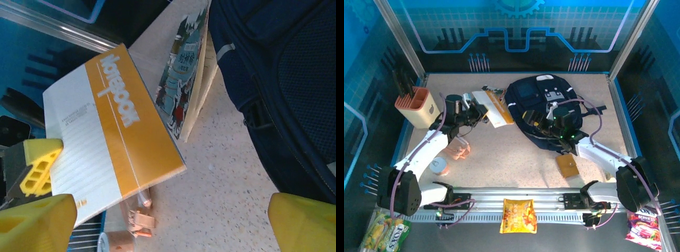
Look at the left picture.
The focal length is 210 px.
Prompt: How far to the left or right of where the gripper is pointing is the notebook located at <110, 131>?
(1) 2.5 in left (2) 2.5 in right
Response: (1)

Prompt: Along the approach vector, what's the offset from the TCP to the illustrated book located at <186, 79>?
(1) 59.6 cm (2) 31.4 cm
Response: (2)

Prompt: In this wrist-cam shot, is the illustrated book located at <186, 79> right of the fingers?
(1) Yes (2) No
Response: (1)

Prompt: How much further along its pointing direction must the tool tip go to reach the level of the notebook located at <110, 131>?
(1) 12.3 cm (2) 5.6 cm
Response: (1)

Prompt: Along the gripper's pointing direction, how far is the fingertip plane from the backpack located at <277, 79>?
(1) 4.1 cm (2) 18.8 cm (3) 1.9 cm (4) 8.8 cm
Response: (4)

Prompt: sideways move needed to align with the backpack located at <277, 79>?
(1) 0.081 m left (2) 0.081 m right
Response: (2)

